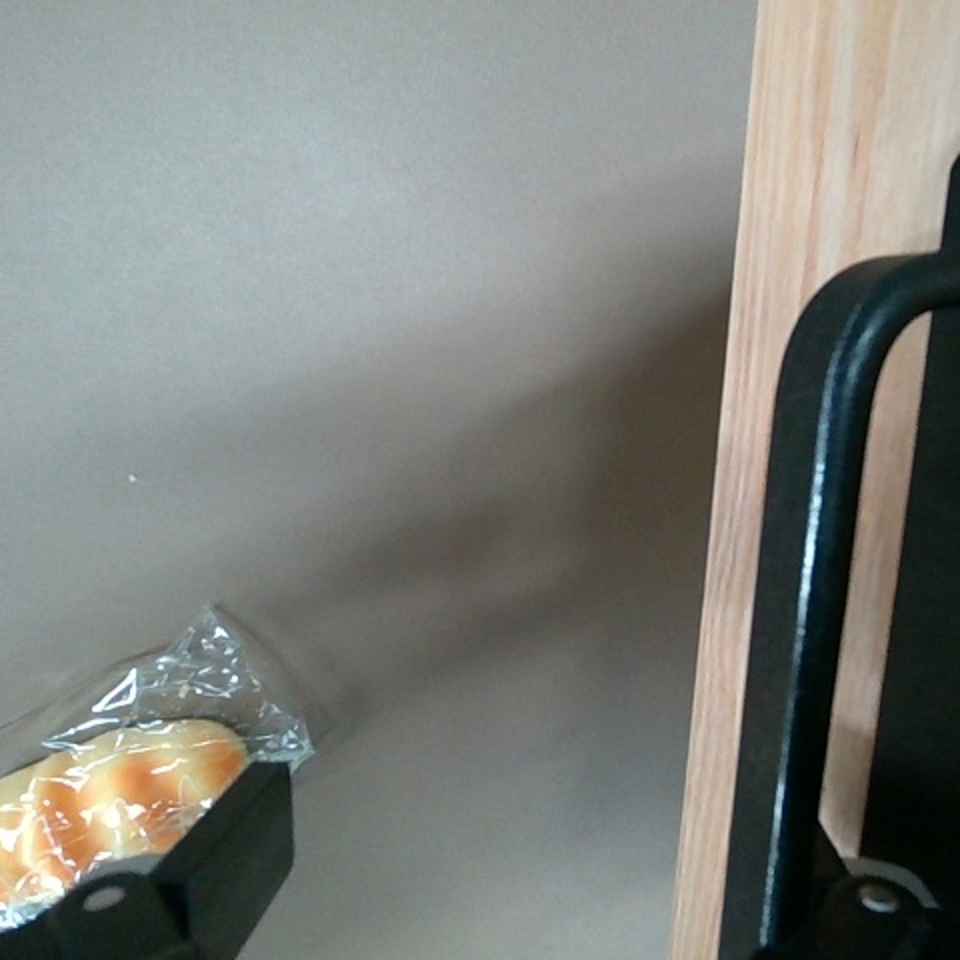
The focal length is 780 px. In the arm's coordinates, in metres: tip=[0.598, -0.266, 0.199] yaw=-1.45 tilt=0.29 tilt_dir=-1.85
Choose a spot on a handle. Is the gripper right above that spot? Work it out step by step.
Handle: pixel (807, 601)
Going straight down, the gripper lands at: (424, 494)
Gap right in the image ≈ 0.022 m
Gap up in the image ≈ 0.058 m (measured in the arm's xy plane; from this camera angle, the point appears below the landing spot)
Image right, in the arm's axes = (cos(yaw), sin(yaw)) = (cos(-1.45), sin(-1.45)) = (0.121, -0.993)
Image up, in the arm's axes = (-sin(yaw), cos(yaw)) = (0.993, 0.121)
Move = gap right * image right + gap up * image up = 0.022 * (0.121, -0.993) + 0.058 * (0.993, 0.121) = (0.060, -0.015) m
Target = tip + move = (0.598, -0.266) + (0.060, -0.015) = (0.658, -0.281) m
Distance to move = sqrt(0.060^2 + (-0.015)^2) = 0.062 m
Lined up (within 0.02 m)? 0.062 >= 0.02, so no
